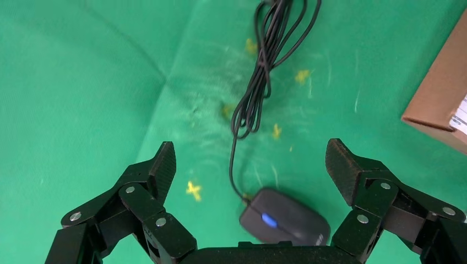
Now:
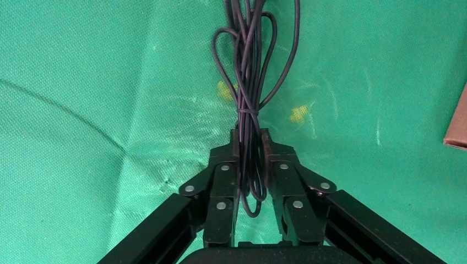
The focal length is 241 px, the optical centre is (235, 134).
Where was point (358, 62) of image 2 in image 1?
[352, 43]
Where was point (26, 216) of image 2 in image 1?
[80, 118]
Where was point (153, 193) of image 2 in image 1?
[182, 118]
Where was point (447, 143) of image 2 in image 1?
[403, 119]
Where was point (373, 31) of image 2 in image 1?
[368, 21]
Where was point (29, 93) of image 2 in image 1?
[101, 17]
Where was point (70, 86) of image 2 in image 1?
[134, 18]
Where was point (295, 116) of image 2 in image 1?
[299, 77]
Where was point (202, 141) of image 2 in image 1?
[227, 82]
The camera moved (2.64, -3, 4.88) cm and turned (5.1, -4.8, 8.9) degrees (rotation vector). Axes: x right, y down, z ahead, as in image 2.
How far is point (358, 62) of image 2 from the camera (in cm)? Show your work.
Same point in image 1: (352, 43)
Lens distortion: small
Without the rotation = (352, 43) rotated by (-5.1, 4.8, -8.9) degrees = (359, 45)
Shift in y = 45 − 62 = -17 px
Pixels from centre = 45 − 134 = -89 px
Depth = (focal length × move down − pixels from centre × move ahead) ÷ shift = (241 × (-3) − (-89) × 4.88) ÷ (-17) = (-723 − (-434.32)) ÷ (-17) = -288.68 ÷ (-17) = 17.0 cm
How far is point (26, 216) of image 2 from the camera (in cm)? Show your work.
Same point in image 1: (80, 118)
Lens distortion: small
Without the rotation = (80, 118) rotated by (-5.1, 4.8, -8.9) degrees = (108, 161)
Shift in x = 108 − 26 = 82 px
Pixels from centre = 108 − 235 = -127 px
Depth = (focal length × move right − pixels from centre × move ahead) ÷ shift = (241 × 2.64 − (-127) × 4.88) ÷ 82 = (636.24 − (-619.76)) ÷ 82 = 1256 ÷ 82 = 15.3 cm
